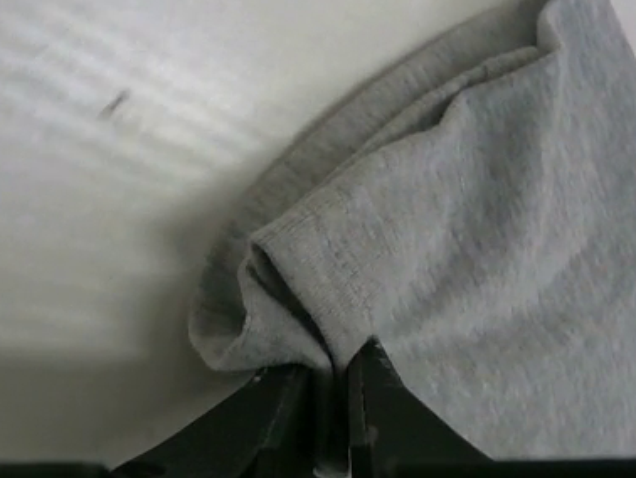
- farther from camera: pixel (x=9, y=244) than pixel (x=409, y=189)?
- no
- i need the depth for pixel (x=44, y=361)
- about 11.6cm
- Pixel (x=409, y=189) to pixel (x=500, y=280), how far?
- about 3.9cm
- Guess how far pixel (x=339, y=96) is from the lens.
- about 14.7cm
- depth from camera for pixel (x=500, y=280)
- about 16.9cm
